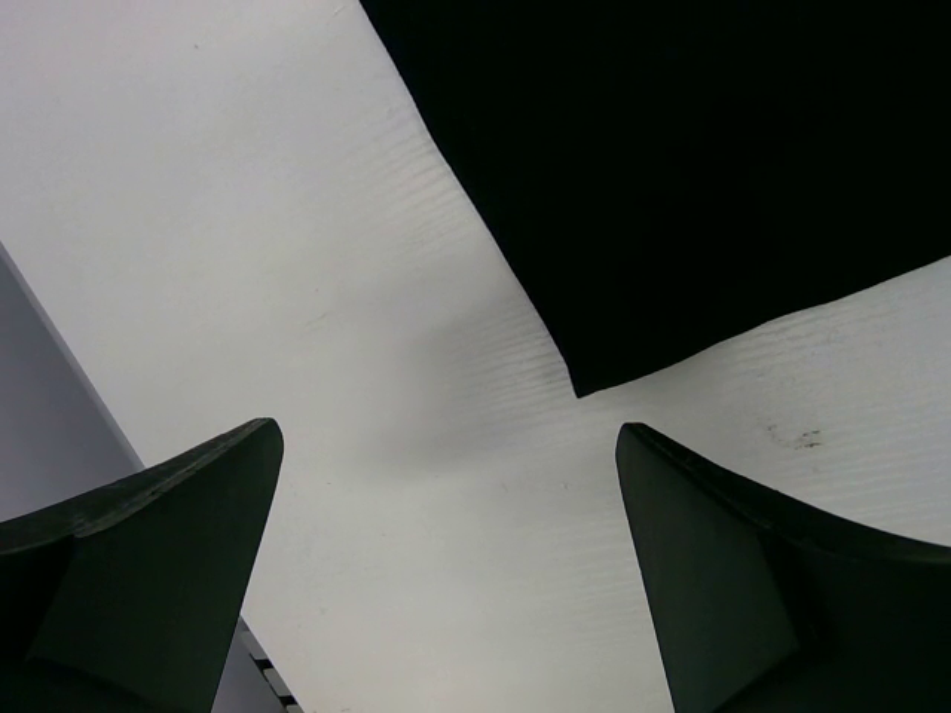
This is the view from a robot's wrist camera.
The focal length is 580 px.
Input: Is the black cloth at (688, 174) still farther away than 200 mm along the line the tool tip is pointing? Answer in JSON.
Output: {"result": false}
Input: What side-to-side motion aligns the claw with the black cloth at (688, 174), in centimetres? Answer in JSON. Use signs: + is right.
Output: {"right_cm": 6.9}
